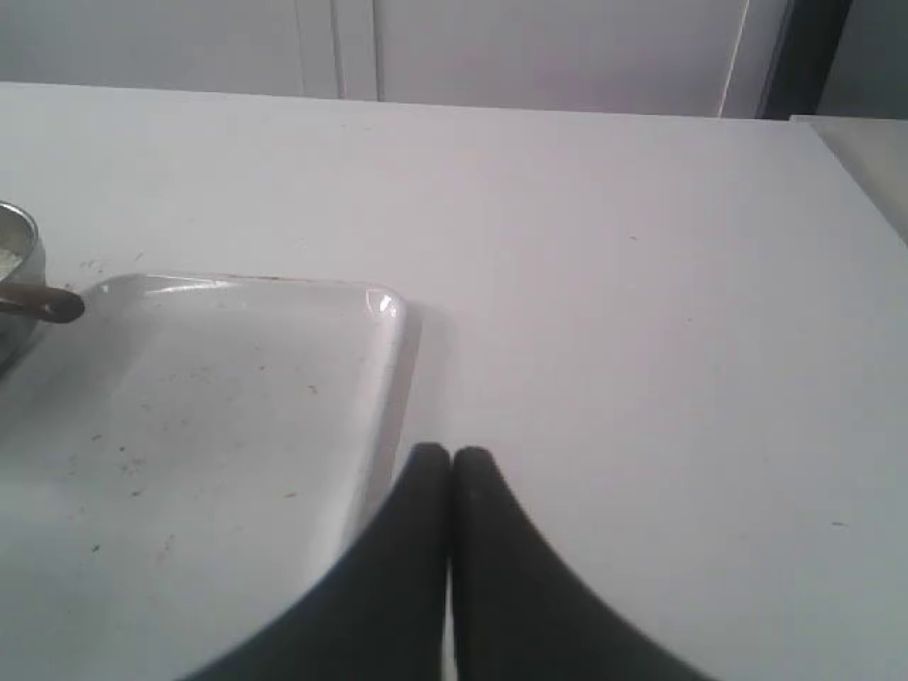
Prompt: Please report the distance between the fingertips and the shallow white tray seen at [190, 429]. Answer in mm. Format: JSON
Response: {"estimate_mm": 269}

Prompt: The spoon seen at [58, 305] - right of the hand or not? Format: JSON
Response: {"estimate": false}

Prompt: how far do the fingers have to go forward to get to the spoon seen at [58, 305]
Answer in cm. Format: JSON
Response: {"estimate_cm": 25.6}

